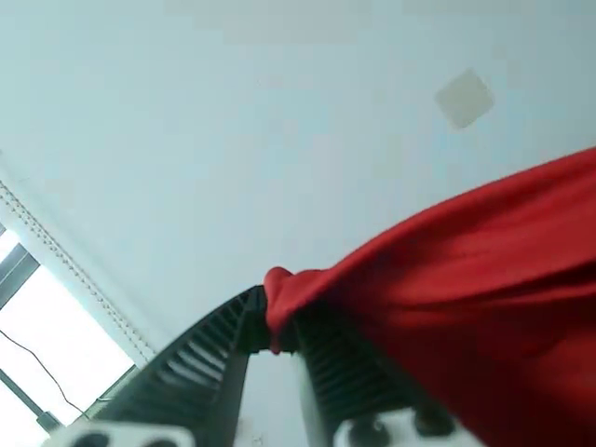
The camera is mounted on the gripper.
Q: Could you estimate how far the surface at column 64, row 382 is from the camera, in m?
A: 1.568 metres.
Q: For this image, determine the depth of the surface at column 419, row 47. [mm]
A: 571 millimetres or so.
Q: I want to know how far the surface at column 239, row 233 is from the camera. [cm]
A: About 64.6 centimetres from the camera.
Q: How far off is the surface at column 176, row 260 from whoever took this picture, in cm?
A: Estimated at 66.8 centimetres.
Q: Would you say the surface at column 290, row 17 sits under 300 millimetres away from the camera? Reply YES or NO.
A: NO
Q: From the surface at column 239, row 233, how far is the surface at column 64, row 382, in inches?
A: Roughly 52.5 inches in a straight line.
